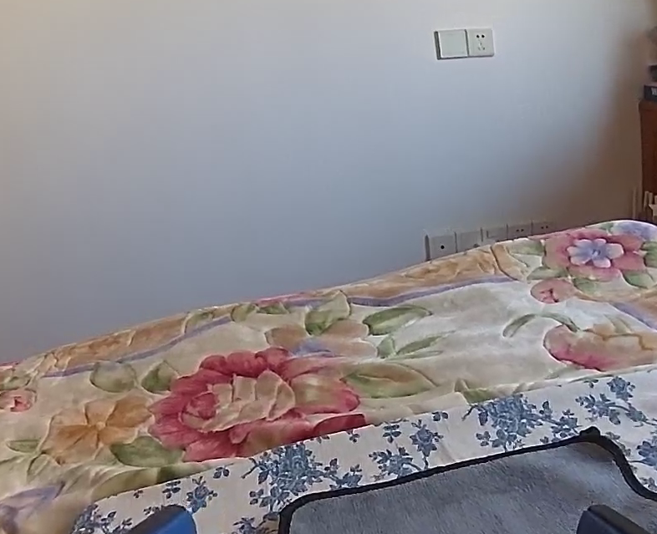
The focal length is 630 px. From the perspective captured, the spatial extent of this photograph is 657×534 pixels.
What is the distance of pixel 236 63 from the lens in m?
1.585

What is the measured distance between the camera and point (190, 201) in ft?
5.468

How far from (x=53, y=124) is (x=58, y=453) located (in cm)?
113.2

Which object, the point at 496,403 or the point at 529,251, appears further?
the point at 529,251

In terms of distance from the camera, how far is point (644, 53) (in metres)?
1.702

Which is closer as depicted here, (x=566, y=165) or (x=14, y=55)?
(x=14, y=55)

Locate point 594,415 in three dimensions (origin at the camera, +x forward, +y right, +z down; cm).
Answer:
(56.3, 26.3, 14.2)

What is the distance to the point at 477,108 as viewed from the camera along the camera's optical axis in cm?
170.1

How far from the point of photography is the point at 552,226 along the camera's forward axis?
5.978 ft

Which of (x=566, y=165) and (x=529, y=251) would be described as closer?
(x=529, y=251)

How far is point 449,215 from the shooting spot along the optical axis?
1.772m

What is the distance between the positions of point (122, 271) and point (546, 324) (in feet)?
4.073

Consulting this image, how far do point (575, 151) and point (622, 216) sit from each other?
277 millimetres

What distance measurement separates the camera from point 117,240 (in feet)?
5.449

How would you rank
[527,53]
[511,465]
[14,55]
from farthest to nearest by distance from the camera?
1. [527,53]
2. [14,55]
3. [511,465]

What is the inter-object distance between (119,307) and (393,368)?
1.157 m

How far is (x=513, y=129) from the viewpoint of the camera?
1.729 m

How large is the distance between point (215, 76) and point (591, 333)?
120.5cm

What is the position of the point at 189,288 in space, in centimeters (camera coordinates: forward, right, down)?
(172.7, -39.2, 5.4)

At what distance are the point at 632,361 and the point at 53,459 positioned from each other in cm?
71.3

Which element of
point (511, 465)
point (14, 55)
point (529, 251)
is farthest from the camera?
point (14, 55)

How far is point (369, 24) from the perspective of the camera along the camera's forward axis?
1603mm

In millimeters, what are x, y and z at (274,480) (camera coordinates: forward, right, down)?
(551, -52, 196)
